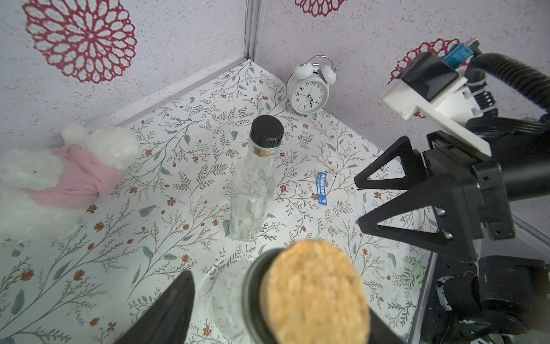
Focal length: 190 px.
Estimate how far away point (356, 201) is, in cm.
44.5
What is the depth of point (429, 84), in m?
0.16
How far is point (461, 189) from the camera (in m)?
0.14
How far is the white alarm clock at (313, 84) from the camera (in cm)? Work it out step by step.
Real size ≈ 10.7 cm
Edge pixels: (291, 75), (328, 91)
Size in the image = √((328 − 291)² + (91 − 75)²) = 40 px
Depth = focal length × real size ÷ size in the image = 190 × 10.7 ÷ 40 = 50.8 cm
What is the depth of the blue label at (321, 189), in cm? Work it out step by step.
Real size ≈ 7.5 cm
Edge pixels: (321, 172), (321, 204)
Size in the image = 204 − 172 = 32 px
Depth = focal length × real size ÷ size in the image = 190 × 7.5 ÷ 32 = 44.5 cm
